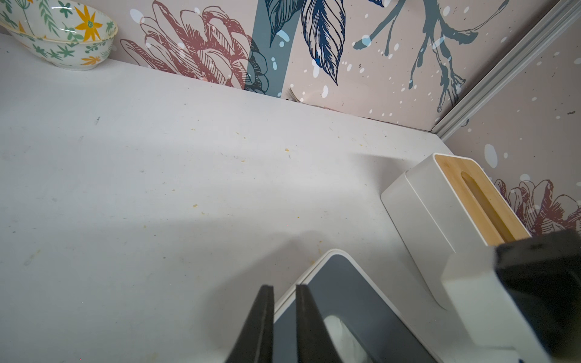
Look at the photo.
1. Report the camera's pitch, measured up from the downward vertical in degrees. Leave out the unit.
45
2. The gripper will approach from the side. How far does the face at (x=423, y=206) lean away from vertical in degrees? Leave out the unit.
1
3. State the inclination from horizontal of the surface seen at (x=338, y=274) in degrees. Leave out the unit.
2
